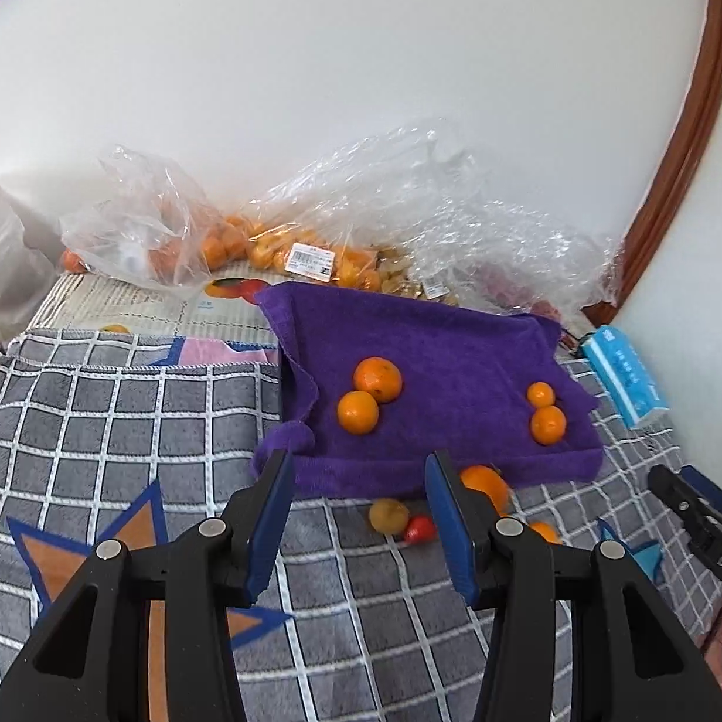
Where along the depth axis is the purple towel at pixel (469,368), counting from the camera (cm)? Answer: 38.7cm
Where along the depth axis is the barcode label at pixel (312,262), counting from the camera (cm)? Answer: 41.3cm
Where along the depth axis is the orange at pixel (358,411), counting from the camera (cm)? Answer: 27.3cm
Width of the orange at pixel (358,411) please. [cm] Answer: 3.2cm
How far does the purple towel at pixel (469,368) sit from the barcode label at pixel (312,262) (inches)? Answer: 8.6in
